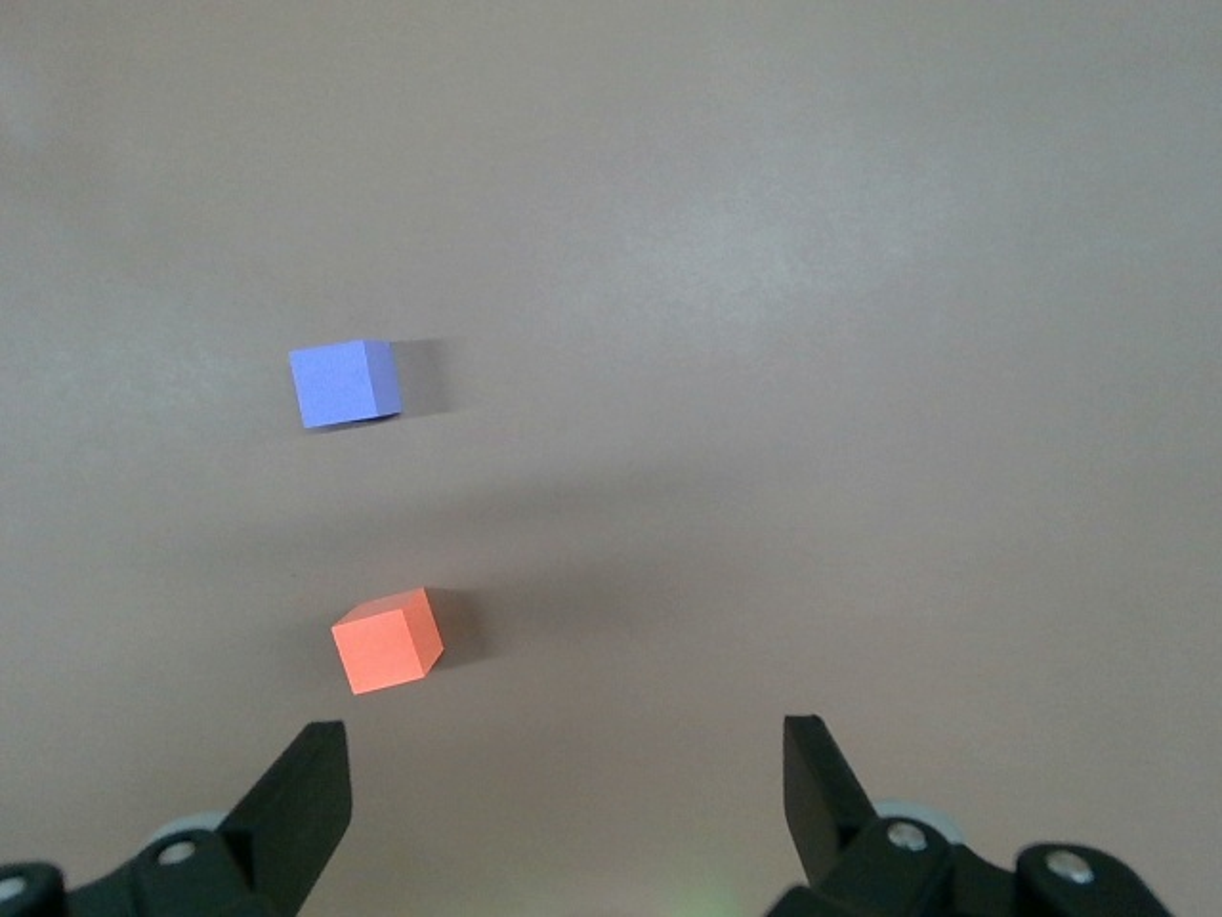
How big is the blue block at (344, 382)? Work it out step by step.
Actual span ≈ 7.8 cm
Edge pixels: (296, 390), (396, 374)
Span in pixels = √((396 - 296)² + (390 - 374)²) = 101 px
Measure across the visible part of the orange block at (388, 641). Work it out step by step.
Actual span ≈ 8.0 cm
Edge pixels: (339, 657), (436, 627)
Span in pixels = √((436 - 339)² + (657 - 627)²) = 102 px
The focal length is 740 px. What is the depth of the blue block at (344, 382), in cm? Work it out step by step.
Distance from the camera = focal length · actual span / span in pixels = 740 · 7.8 / 101 = 57.1 cm
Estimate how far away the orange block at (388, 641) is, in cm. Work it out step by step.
Distance from the camera = focal length · actual span / span in pixels = 740 · 8.0 / 102 = 58.0 cm
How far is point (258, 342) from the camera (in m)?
0.62
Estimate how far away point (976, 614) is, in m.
0.63
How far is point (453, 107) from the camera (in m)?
0.59
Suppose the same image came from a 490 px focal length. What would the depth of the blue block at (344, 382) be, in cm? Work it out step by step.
Distance from the camera = focal length · actual span / span in pixels = 490 · 7.8 / 101 = 37.8 cm
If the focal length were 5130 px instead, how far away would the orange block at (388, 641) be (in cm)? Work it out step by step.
Distance from the camera = focal length · actual span / span in pixels = 5130 · 8.0 / 102 = 402.4 cm
